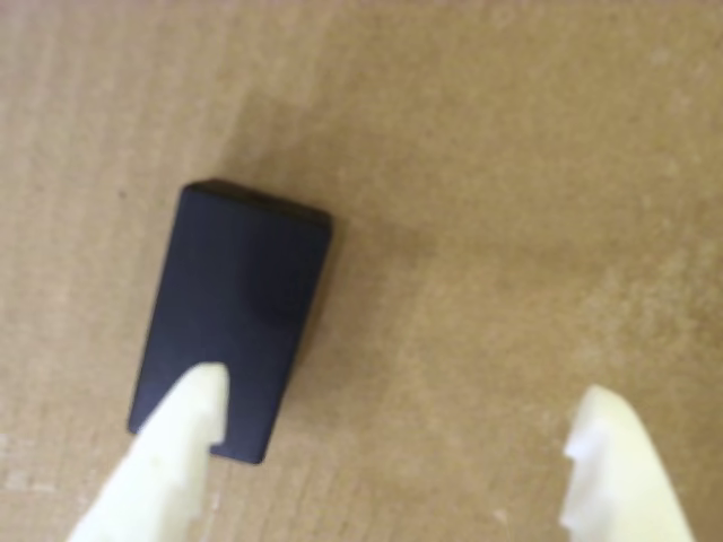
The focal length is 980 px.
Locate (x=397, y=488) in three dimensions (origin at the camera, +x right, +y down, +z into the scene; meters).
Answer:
(0.006, 0.036, 0.155)

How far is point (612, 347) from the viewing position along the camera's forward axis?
147 millimetres

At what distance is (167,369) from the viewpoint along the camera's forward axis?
12.9cm

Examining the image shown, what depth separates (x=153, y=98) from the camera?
136mm

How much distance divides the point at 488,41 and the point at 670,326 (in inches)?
2.02

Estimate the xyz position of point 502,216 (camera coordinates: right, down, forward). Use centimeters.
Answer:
(2.0, -0.6, 14.0)

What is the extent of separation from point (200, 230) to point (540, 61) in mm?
52

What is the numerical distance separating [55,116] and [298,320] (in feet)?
0.148

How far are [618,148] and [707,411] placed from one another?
0.152 feet

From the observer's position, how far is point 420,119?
137 millimetres

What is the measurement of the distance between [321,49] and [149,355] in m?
0.048

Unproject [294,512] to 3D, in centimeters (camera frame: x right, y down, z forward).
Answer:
(-1.0, 4.0, 15.6)

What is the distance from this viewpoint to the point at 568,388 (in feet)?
0.491

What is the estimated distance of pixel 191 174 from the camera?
0.453ft

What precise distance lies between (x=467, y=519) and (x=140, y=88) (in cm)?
8.5

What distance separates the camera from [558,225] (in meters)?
0.140

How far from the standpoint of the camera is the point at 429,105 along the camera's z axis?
0.447 feet

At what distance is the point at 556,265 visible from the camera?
14.2cm
